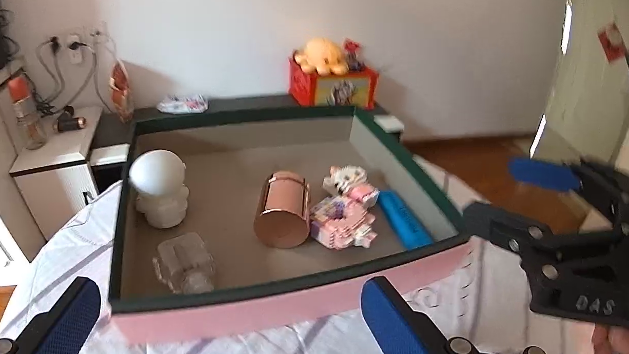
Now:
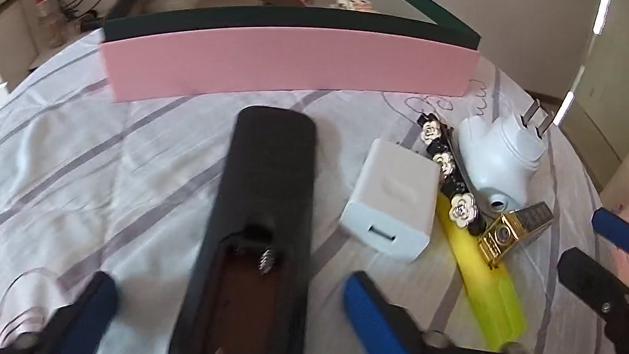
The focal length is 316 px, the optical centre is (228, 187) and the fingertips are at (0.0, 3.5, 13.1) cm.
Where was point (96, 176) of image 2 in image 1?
out of view
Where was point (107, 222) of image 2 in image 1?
out of view
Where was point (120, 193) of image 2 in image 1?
out of view
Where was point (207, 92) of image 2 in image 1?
[215, 337]
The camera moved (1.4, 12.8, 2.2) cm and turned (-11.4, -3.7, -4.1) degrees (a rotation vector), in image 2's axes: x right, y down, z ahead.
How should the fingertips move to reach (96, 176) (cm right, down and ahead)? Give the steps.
In image 1: out of view, so can't triangulate
Depth by eye ≈ 15.5 cm
Right of the camera ≈ -6.9 cm
Down from the camera ≈ -0.6 cm
From the fingertips = (right, down, depth) − fingertips = (-6.9, -0.6, 15.5) − (0.0, 3.5, 13.1) = (-6.9, -4.1, 2.4) cm
Between the fingers? no
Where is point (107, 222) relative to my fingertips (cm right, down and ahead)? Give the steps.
In image 1: out of view, so can't triangulate
Depth by eye ≈ 13.6 cm
Right of the camera ≈ -5.5 cm
Down from the camera ≈ 1.6 cm
From the fingertips = (right, down, depth) − fingertips = (-5.5, 1.6, 13.6) − (0.0, 3.5, 13.1) = (-5.5, -1.9, 0.5) cm
Between the fingers? no
